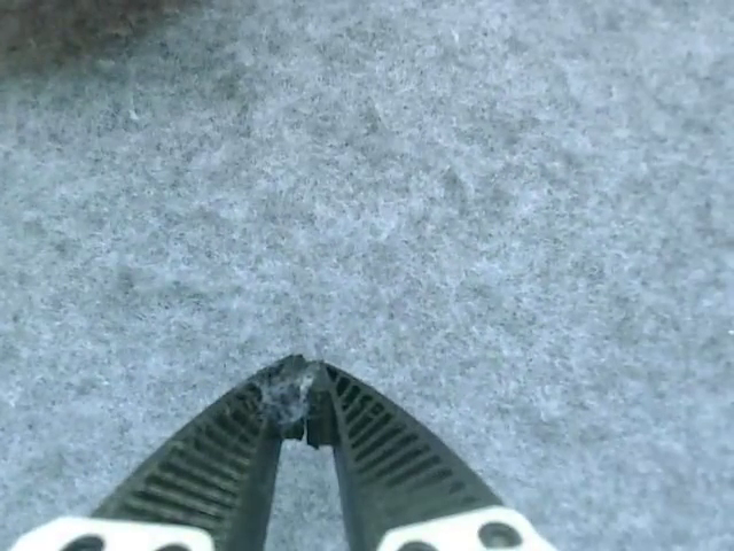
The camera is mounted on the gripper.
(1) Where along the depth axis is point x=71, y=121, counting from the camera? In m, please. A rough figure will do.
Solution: 0.16 meters.
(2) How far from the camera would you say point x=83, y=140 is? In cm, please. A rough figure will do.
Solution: 16 centimeters.
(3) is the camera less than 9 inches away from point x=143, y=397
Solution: Yes.
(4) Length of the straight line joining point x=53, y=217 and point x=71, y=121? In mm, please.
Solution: 31 millimeters.
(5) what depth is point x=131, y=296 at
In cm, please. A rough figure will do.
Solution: 15 centimeters.
